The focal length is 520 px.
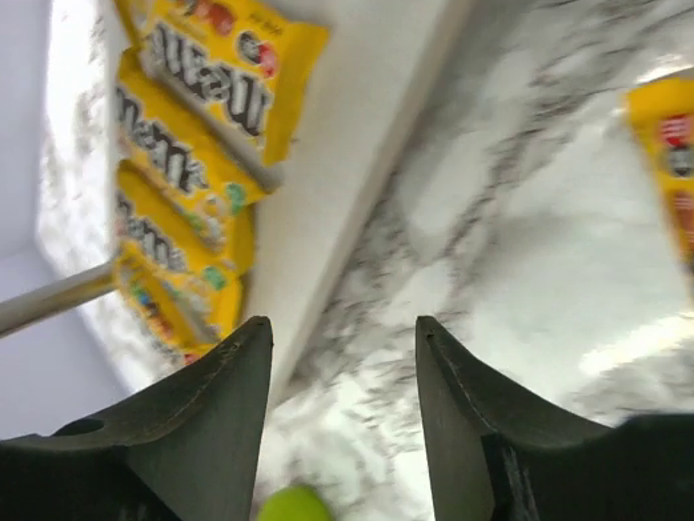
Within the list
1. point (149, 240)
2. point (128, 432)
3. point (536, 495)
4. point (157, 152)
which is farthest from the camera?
point (149, 240)

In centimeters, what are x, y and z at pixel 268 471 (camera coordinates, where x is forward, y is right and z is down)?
(56.3, -8.4, 22.6)

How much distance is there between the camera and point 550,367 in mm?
258

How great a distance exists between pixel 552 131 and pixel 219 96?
0.463ft

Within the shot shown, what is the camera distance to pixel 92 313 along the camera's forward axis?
0.801 meters

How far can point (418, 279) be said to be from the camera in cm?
29.9

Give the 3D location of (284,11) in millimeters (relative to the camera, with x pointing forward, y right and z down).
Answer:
(201, -24, -96)

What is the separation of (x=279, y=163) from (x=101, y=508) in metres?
0.197

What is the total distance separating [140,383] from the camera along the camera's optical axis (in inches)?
30.17

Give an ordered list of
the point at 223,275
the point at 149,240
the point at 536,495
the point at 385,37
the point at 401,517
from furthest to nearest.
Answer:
the point at 401,517 → the point at 149,240 → the point at 223,275 → the point at 385,37 → the point at 536,495

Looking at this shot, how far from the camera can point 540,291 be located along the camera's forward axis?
0.806 feet

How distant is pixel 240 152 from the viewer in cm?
24.7

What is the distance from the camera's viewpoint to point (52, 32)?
1.685 feet

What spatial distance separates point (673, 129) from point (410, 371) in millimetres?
213

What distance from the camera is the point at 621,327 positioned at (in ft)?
0.735

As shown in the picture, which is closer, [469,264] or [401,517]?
[469,264]

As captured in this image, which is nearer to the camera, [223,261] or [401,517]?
[223,261]

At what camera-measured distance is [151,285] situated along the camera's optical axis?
361 mm

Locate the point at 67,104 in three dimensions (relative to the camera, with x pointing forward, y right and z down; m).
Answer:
(0.556, -0.295, -0.164)

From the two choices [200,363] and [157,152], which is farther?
[157,152]

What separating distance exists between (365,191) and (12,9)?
46.7cm

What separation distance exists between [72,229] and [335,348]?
49.3 centimetres

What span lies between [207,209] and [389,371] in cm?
16.4
